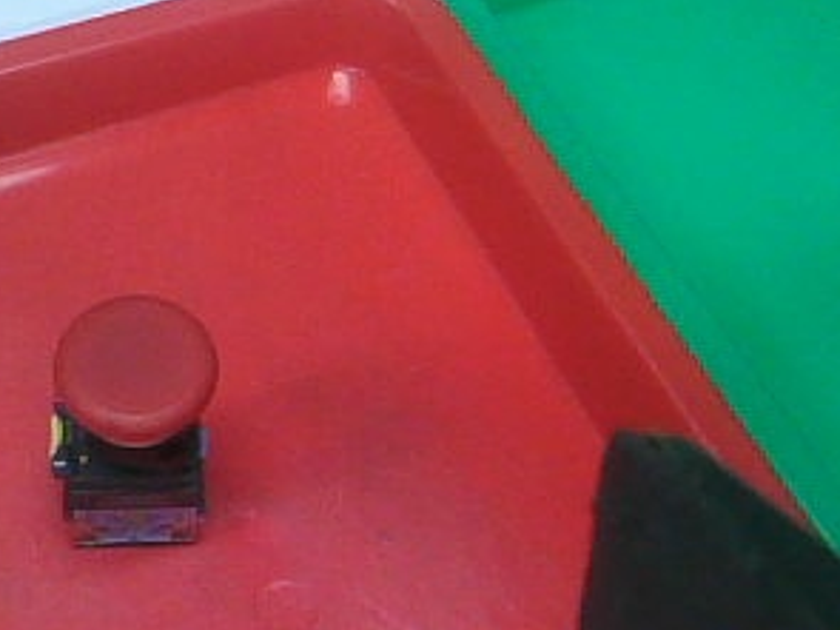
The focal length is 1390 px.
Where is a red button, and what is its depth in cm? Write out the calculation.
Pixel: (138, 360)
Opposite edges: (64, 334), (204, 404)
Span in the image = √((204 - 64)² + (404 - 334)²) = 157 px
Real span ≈ 3.7 cm
Depth = focal length × real span / span in the image = 1390 × 3.7 / 157 = 32.8 cm
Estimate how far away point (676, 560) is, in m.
0.098
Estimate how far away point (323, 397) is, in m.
0.410
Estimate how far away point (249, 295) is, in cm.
42.9
